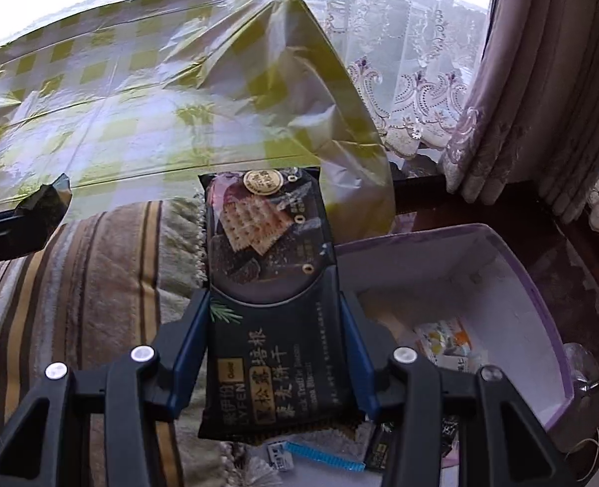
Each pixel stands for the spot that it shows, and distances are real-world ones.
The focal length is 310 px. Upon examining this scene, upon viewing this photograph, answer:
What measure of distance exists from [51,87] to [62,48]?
0.121 metres

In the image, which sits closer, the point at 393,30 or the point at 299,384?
the point at 299,384

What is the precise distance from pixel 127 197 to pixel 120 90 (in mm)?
297

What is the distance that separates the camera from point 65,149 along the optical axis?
32.4 cm

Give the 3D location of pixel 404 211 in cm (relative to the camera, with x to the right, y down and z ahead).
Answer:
(44.1, -12.6, 122.5)

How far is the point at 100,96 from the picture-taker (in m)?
0.413

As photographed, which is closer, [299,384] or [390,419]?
[390,419]

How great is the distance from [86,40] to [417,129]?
111.9 centimetres

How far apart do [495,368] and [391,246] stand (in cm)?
24.1

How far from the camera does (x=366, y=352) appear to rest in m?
0.084

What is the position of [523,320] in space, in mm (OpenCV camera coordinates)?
(265, 96, 281)

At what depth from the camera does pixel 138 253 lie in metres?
0.176

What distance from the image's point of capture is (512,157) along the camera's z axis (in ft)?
2.971

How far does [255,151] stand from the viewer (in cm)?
32.9

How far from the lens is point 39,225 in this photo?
10.8 cm

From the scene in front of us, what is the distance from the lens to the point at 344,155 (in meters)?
0.311

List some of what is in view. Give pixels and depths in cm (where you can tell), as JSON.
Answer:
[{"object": "dark cracker packet", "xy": [271, 286], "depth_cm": 11.8}, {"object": "dark wooden ledge", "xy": [579, 257]}]

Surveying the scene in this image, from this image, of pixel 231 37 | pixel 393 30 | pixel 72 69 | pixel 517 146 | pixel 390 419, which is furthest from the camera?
pixel 517 146
